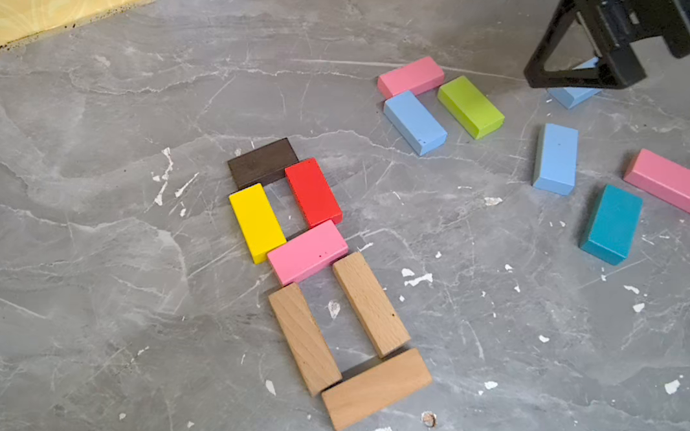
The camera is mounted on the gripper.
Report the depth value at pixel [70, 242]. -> I'd say 35.3 centimetres.
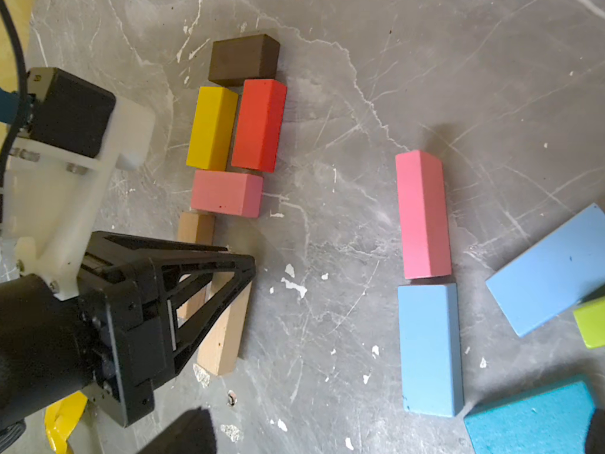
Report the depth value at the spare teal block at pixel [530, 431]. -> I'd say 16.2 centimetres.
